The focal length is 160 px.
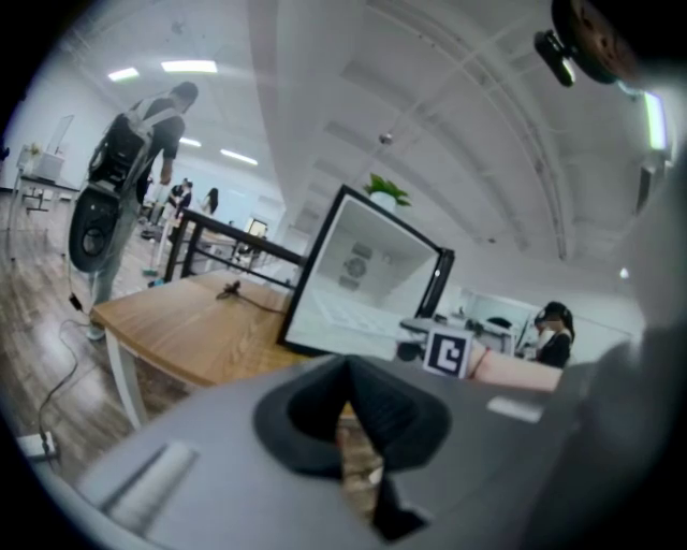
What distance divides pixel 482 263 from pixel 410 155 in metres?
4.185

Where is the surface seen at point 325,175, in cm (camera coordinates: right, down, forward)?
(-49.7, -248.1, 362.0)

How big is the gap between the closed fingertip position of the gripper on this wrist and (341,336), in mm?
468

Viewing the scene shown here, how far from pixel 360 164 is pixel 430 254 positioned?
3.409 meters

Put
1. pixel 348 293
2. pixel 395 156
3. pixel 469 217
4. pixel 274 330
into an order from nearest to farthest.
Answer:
pixel 274 330
pixel 348 293
pixel 395 156
pixel 469 217

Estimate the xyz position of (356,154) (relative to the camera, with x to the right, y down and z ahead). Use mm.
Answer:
(222, -2432, 2785)

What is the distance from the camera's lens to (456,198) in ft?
9.444

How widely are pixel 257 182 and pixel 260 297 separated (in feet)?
15.325

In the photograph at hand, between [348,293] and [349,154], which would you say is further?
[349,154]

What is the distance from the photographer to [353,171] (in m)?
3.297

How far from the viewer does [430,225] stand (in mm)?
4171

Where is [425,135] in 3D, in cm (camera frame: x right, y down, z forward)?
(126.0, -220.8, 192.2)

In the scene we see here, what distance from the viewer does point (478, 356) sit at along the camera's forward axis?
0.143m

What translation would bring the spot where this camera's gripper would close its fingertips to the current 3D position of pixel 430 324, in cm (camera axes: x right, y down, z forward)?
(13.5, 3.0, 13.7)

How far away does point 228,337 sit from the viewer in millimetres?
341

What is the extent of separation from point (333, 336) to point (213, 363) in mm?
356

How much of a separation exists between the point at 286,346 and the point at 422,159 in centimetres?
339.5

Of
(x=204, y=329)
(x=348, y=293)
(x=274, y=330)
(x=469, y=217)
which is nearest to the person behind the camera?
(x=204, y=329)

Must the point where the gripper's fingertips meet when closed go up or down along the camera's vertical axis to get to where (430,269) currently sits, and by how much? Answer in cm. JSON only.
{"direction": "up", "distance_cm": 7.5}

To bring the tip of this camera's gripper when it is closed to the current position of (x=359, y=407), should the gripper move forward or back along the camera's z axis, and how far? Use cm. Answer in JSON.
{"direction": "back", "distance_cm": 2.2}

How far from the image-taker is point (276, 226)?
4418 millimetres

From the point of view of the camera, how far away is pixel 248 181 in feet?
12.632

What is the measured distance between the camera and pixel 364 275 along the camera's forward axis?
65.7 centimetres

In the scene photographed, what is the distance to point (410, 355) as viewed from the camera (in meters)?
0.207

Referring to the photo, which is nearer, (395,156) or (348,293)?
(348,293)

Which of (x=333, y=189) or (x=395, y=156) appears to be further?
(x=333, y=189)

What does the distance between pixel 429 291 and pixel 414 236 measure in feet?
0.621
